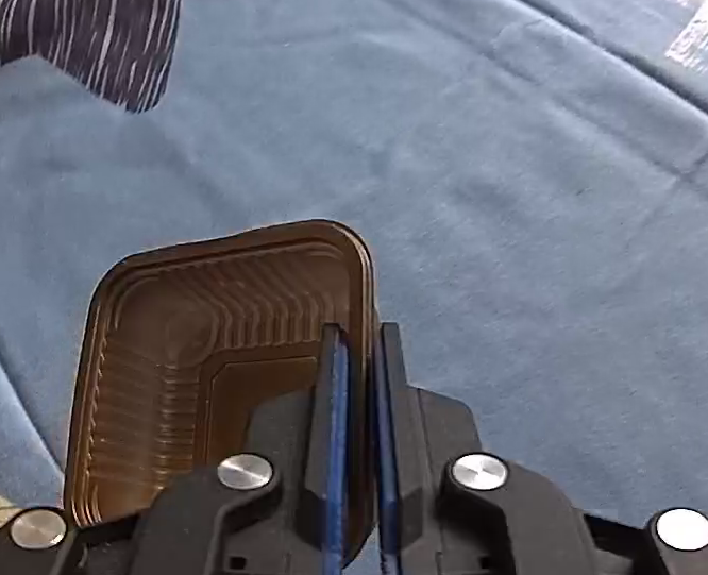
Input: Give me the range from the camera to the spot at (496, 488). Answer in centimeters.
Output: about 7.6 cm
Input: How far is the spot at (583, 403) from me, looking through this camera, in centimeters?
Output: about 19.1 cm
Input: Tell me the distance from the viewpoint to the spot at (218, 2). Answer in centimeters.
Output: about 28.9 cm
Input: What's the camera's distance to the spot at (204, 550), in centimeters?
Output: about 6.6 cm
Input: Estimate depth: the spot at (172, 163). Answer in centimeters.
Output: about 25.1 cm
